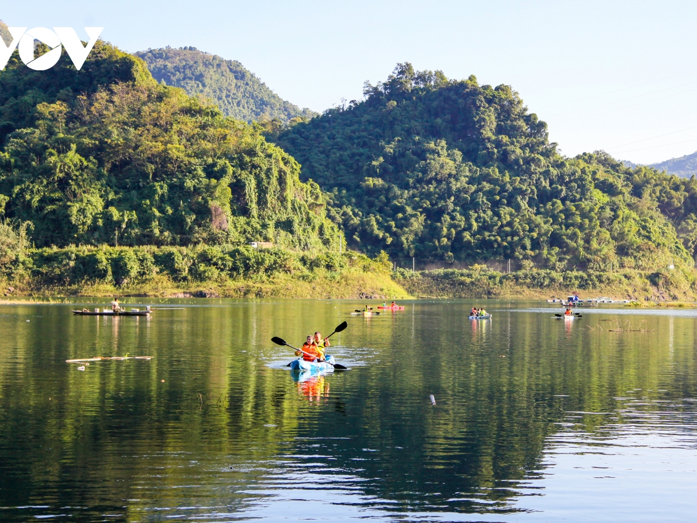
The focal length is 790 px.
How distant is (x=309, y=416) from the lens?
17832 millimetres

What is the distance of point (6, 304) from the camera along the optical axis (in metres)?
64.1

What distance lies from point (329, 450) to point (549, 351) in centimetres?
2139

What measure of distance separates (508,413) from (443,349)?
15.7 meters

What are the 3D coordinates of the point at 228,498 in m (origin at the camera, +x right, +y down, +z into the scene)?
(-1.75, 3.46, 11.45)

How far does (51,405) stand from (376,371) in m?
11.1

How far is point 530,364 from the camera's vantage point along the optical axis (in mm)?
28828

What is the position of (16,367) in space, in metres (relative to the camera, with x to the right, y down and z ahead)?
(-10.58, 3.37, 24.94)

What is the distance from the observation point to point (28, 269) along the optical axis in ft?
258

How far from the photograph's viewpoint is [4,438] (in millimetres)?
14874

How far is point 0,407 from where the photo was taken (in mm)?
18061

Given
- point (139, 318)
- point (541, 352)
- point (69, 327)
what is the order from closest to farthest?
point (541, 352) → point (69, 327) → point (139, 318)

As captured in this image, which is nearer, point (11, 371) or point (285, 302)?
point (11, 371)

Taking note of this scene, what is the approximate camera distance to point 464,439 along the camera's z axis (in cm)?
1558

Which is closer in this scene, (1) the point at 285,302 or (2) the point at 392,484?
(2) the point at 392,484

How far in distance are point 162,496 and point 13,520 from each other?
2.04 m

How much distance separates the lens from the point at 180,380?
75.4ft

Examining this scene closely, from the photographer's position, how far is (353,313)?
204 ft

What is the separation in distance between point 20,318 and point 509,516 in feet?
136

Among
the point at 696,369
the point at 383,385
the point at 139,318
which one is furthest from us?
the point at 139,318

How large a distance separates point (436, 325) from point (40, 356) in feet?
88.5

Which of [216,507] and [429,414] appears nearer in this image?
[216,507]

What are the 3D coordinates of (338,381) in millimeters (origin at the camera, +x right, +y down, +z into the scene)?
(-312, 3622, 23779)
